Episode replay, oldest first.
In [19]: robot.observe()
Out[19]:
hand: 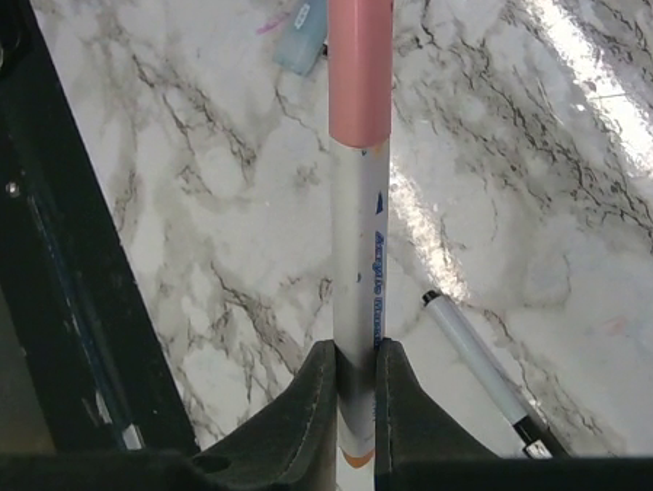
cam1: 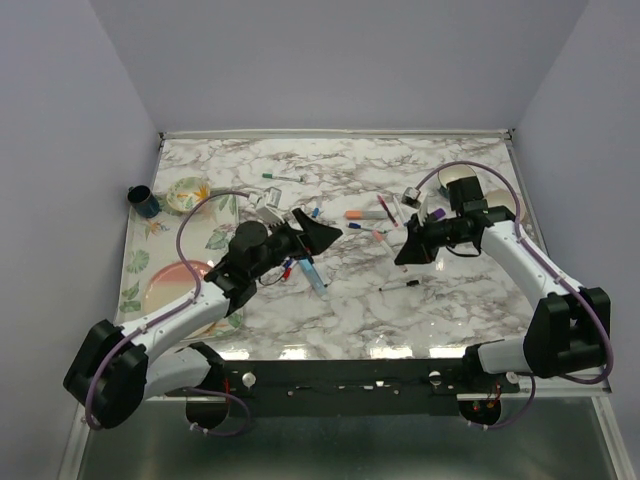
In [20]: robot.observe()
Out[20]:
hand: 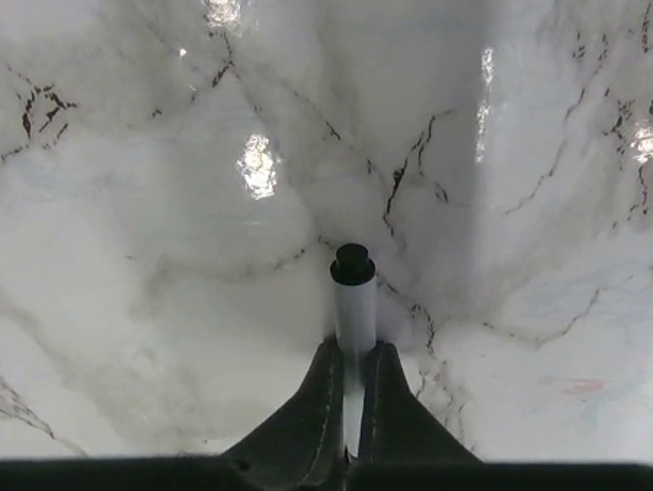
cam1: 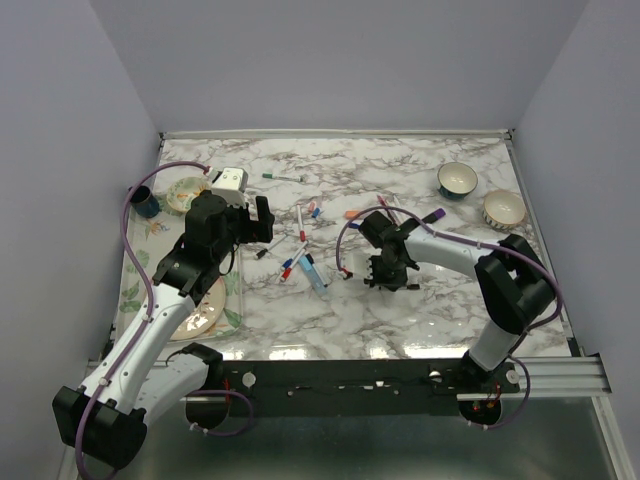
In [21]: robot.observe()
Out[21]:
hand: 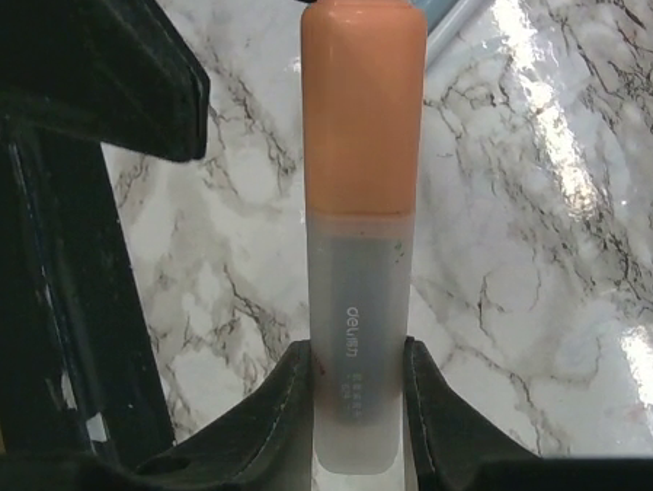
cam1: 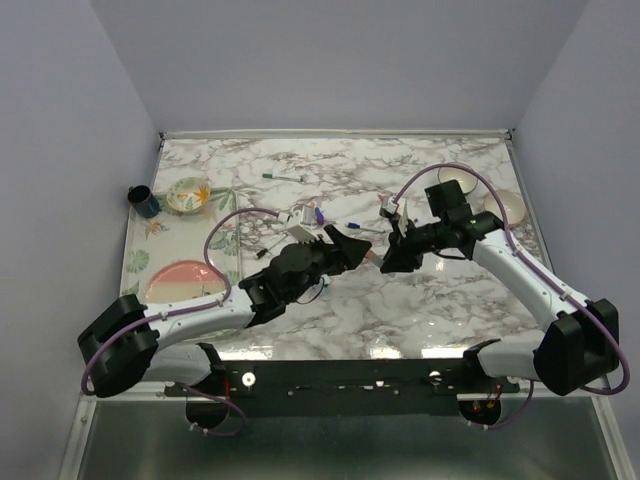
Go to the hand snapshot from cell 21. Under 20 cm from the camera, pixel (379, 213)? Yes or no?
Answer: yes
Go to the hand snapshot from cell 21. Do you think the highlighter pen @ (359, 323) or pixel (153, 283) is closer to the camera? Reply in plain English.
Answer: Measured from the camera, the closer of the highlighter pen @ (359, 323) and pixel (153, 283) is the highlighter pen @ (359, 323).
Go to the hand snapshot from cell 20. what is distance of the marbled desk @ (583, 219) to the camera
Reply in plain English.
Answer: The estimated depth of the marbled desk @ (583, 219) from the camera is 11.7 cm.
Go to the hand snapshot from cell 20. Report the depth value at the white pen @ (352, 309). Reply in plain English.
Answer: The camera is separated from the white pen @ (352, 309) by 13.0 cm.
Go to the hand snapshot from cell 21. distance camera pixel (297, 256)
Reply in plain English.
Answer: The depth of pixel (297, 256) is 31.4 cm.
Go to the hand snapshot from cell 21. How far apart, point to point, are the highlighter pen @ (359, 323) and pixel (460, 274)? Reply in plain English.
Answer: The 3D distance between the highlighter pen @ (359, 323) and pixel (460, 274) comes to 16.2 cm.
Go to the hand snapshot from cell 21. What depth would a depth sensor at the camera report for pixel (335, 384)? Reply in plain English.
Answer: The distance from the camera to pixel (335, 384) is 13.7 cm.
